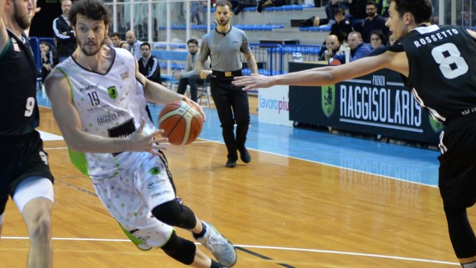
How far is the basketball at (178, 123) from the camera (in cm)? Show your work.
Edges: (157, 122), (204, 122)
True size ≈ 27.9 cm
Size in pixels = 204 - 157 = 47 px
Focal length ≈ 1000 px
Distance = focal length * true size / size in pixels = 1000 * 27.9 / 47 = 593.6 cm
